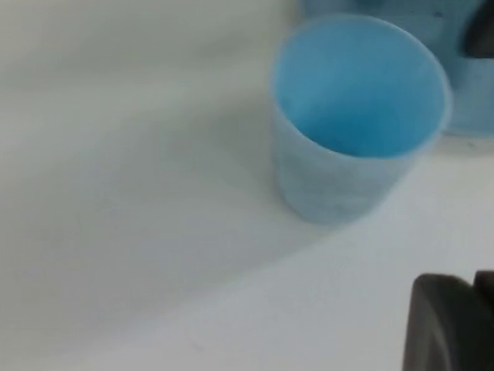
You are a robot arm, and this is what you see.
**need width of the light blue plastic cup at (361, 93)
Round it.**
10 centimetres

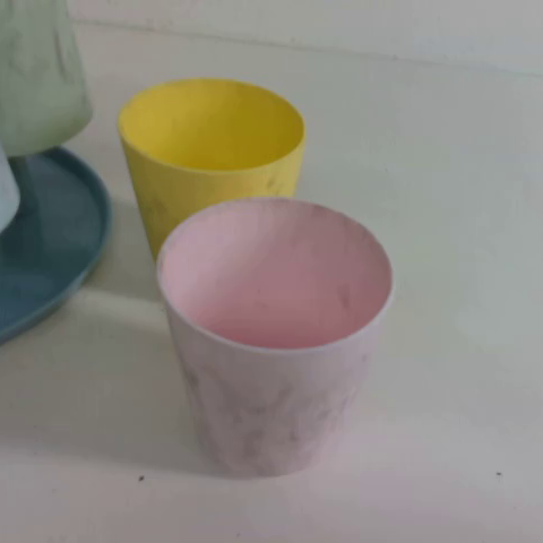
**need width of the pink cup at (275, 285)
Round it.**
7 centimetres

